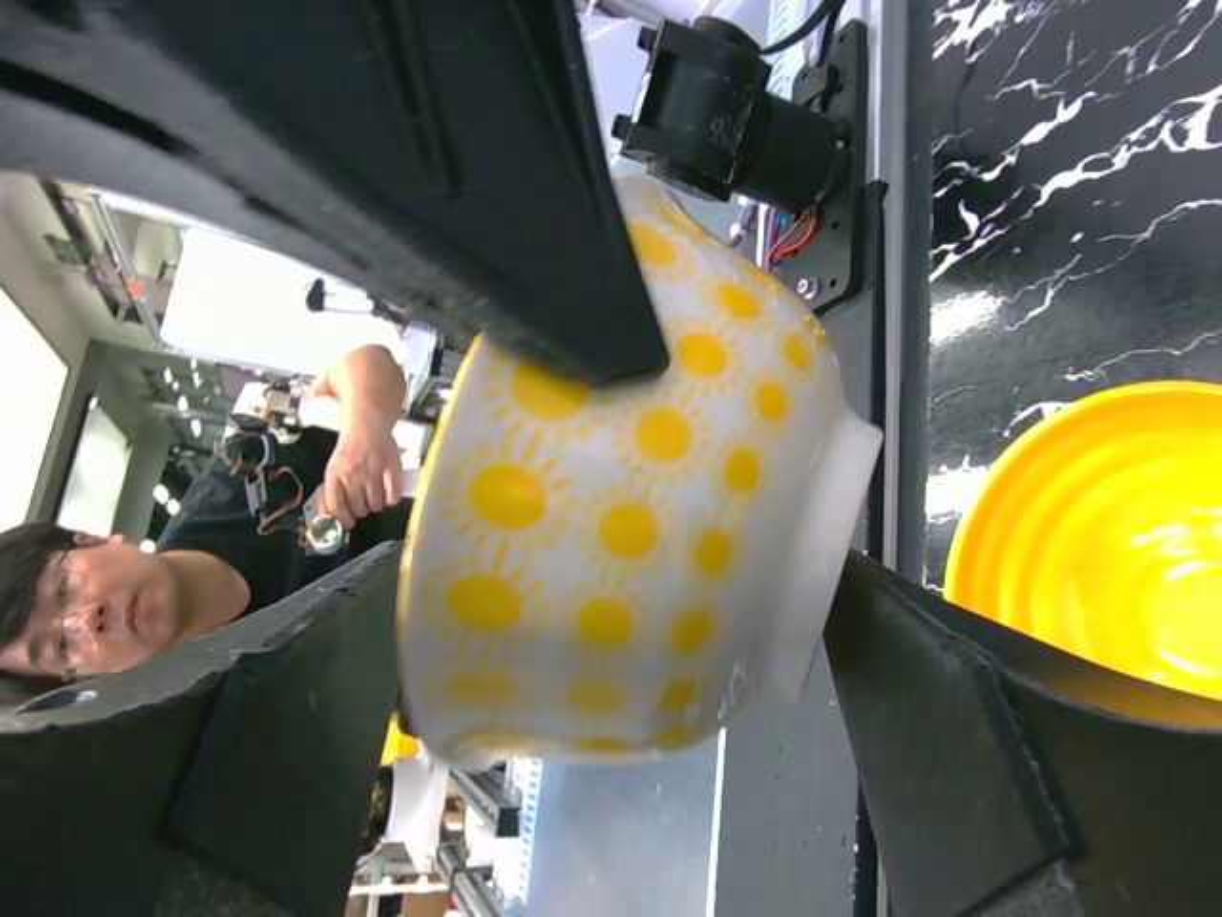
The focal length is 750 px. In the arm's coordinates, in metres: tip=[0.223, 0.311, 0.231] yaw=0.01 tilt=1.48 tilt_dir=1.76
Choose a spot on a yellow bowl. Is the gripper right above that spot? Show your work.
Yellow bowl: at (1089, 545)
Going straight down, the gripper lands at: (1177, 664)
Offset right in the picture ≈ -0.009 m
Offset up in the picture ≈ 0.041 m
Picture right, in the arm's axes = (cos(yaw), sin(yaw)) = (cos(0.01), sin(0.01)) = (1.000, 0.010)
Picture up, in the arm's axes = (-sin(yaw), cos(yaw)) = (-0.010, 1.000)
Move = offset right * picture right + offset up * picture up = -0.009 * (1.000, 0.010) + 0.041 * (-0.010, 1.000) = (-0.009, 0.041) m
Goal = tip + move = (0.223, 0.311) + (-0.009, 0.041) = (0.214, 0.352) m
Distance to move = sqrt((-0.009)^2 + 0.041^2) = 0.042 m
Lined up (within 0.02 m)? 0.042 >= 0.02, so no
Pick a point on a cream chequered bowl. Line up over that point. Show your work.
Cream chequered bowl: at (625, 553)
Going straight down, the gripper lands at: (1177, 664)
Offset right in the picture ≈ 0.041 m, after correcting for the viewing angle (in raw pixels, the point is left of the landing spot)
Offset up in the picture ≈ -0.015 m, after correcting for the viewing angle (in raw pixels, the point is above the landing spot)
Picture right, in the arm's axes = (cos(yaw), sin(yaw)) = (cos(0.01), sin(0.01)) = (1.000, 0.010)
Picture up, in the arm's axes = (-sin(yaw), cos(yaw)) = (-0.010, 1.000)
Move = offset right * picture right + offset up * picture up = 0.041 * (1.000, 0.010) + (-0.015) * (-0.010, 1.000) = (0.041, -0.015) m
Goal = tip + move = (0.223, 0.311) + (0.041, -0.015) = (0.264, 0.296) m
Distance to move = sqrt(0.041^2 + (-0.015)^2) = 0.044 m
Lined up before the move (within 0.02 m)? 0.044 >= 0.02, so no
